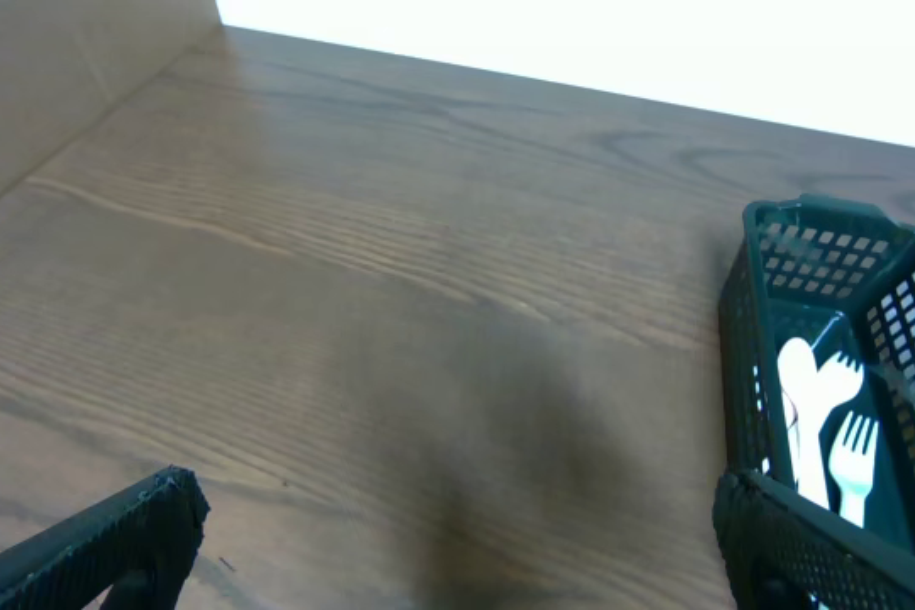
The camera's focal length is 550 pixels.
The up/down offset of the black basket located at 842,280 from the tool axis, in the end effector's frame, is 9.2 cm down.
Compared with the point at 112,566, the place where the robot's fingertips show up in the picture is higher.
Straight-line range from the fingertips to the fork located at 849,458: 36.8 cm.
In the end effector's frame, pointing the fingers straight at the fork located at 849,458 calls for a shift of 25.6 cm right and 17.1 cm down.
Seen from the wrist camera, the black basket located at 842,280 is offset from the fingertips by 29.4 cm right.
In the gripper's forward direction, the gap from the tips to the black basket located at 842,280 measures 30.8 cm.
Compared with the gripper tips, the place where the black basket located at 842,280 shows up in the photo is higher.
